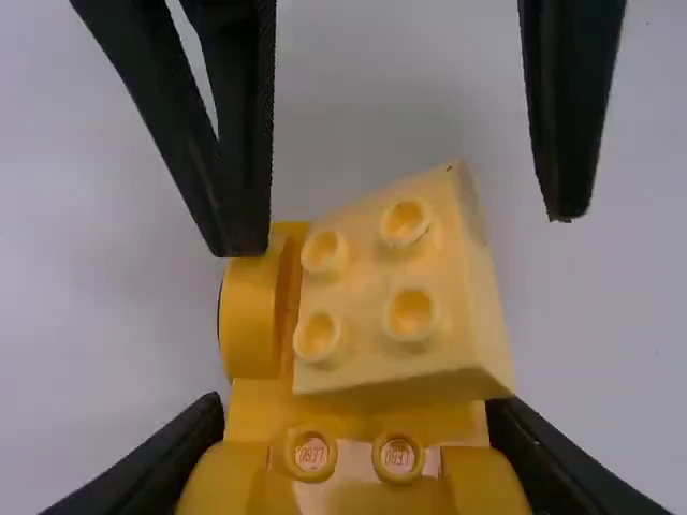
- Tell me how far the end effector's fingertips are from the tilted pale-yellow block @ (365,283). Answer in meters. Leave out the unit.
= 0.039
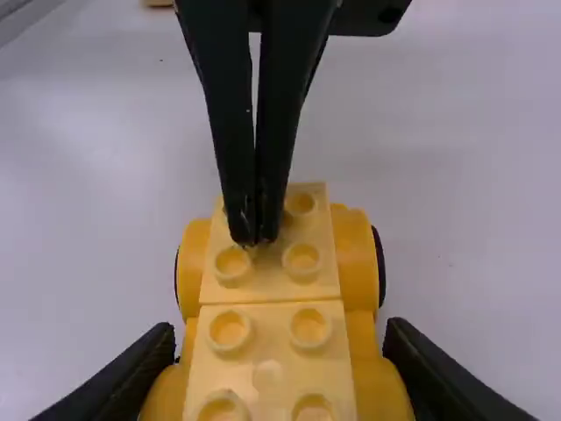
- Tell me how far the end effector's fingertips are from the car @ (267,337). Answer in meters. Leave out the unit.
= 0.024
